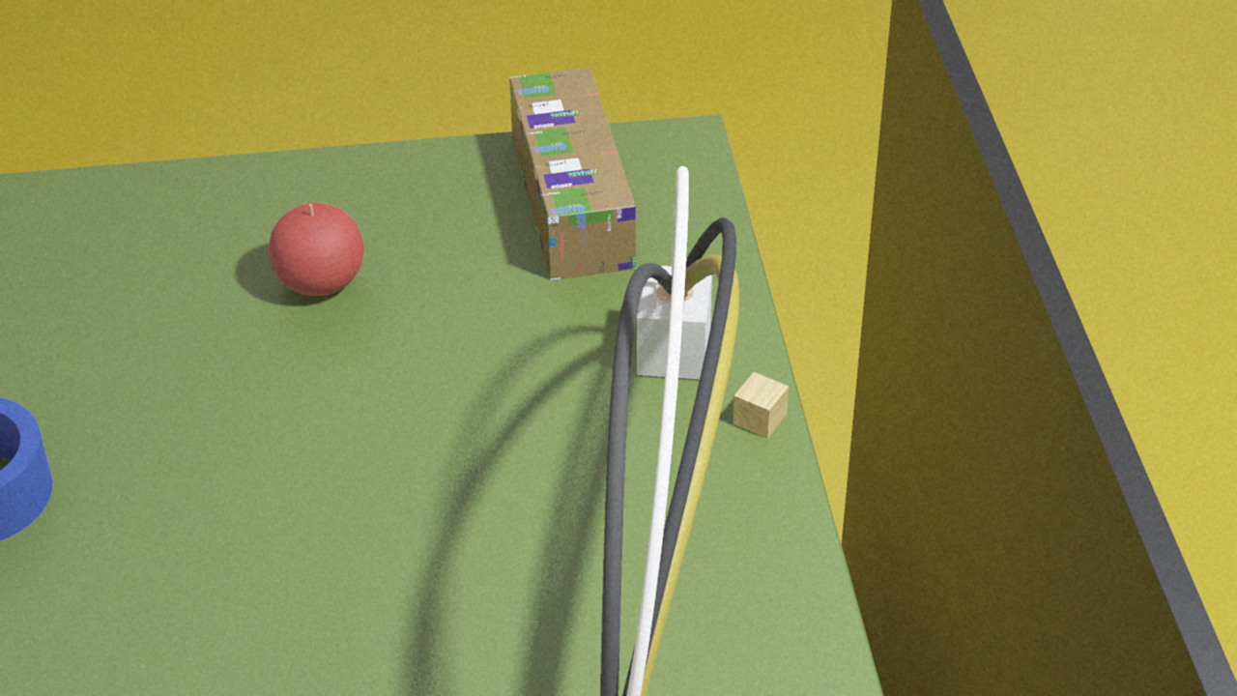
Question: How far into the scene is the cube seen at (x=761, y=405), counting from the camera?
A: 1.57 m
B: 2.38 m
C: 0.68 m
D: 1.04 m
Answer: A: 1.57 m

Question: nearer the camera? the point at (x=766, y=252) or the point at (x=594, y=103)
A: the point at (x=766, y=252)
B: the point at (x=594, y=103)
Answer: B: the point at (x=594, y=103)

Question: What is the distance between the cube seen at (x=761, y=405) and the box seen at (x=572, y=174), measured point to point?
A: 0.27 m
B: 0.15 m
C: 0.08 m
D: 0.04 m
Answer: A: 0.27 m

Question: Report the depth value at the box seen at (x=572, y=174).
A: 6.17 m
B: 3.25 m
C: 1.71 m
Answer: C: 1.71 m

